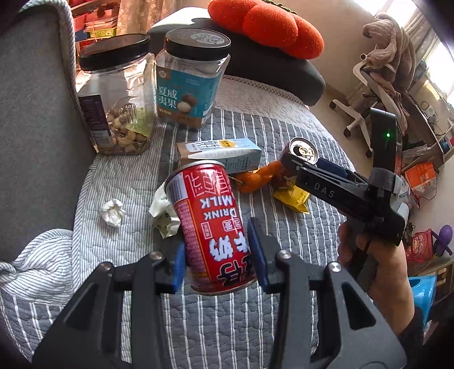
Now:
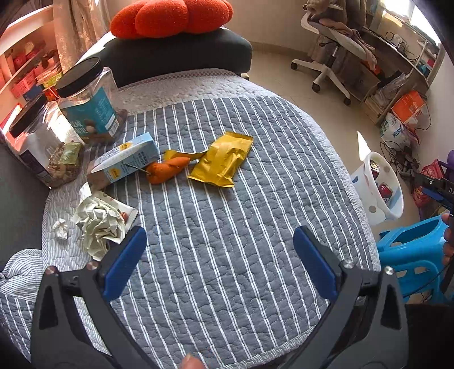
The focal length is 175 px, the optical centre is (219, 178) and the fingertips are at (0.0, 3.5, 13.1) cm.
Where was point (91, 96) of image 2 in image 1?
[213, 74]
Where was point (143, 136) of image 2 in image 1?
[246, 140]
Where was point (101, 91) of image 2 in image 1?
[220, 74]
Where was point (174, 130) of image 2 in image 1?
[262, 144]
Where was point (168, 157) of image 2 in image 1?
[260, 170]
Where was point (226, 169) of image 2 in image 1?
[304, 197]
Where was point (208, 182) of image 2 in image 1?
[288, 205]
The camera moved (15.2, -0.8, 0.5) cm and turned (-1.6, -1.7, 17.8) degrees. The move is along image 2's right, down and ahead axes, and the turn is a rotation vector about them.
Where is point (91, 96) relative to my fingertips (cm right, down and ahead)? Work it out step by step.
Same point in image 1: (213, 74)
Lens distortion: too large to triangulate
Estimated depth ≈ 19.1 cm
Right of the camera ≈ -19.5 cm
Down from the camera ≈ -12.6 cm
Offset = (right, down, depth) - fingertips = (-19.5, -12.6, 19.1) - (0.0, 3.5, 13.1) = (-19.5, -16.1, 6.0) cm
Between the fingers? no
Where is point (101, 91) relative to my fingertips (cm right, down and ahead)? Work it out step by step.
Same point in image 1: (220, 74)
Lens distortion: too large to triangulate
Estimated depth ≈ 20.8 cm
Right of the camera ≈ -19.0 cm
Down from the camera ≈ -14.0 cm
Offset = (right, down, depth) - fingertips = (-19.0, -14.0, 20.8) - (0.0, 3.5, 13.1) = (-19.0, -17.5, 7.7) cm
Between the fingers? no
